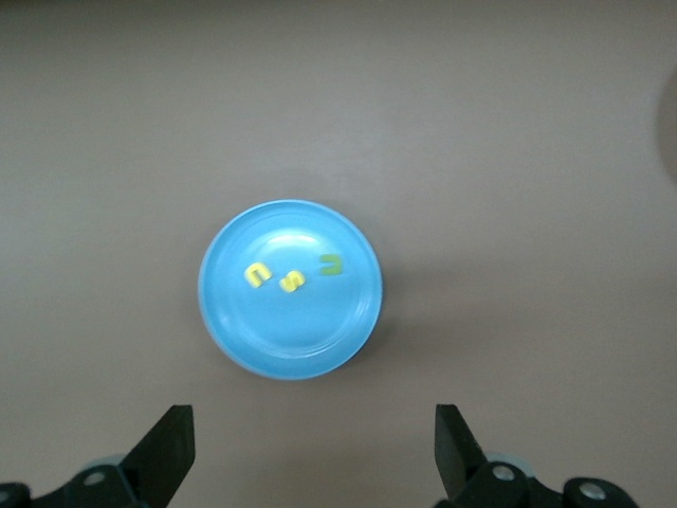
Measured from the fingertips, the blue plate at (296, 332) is 30.5 centimetres away.
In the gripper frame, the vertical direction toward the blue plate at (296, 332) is down.
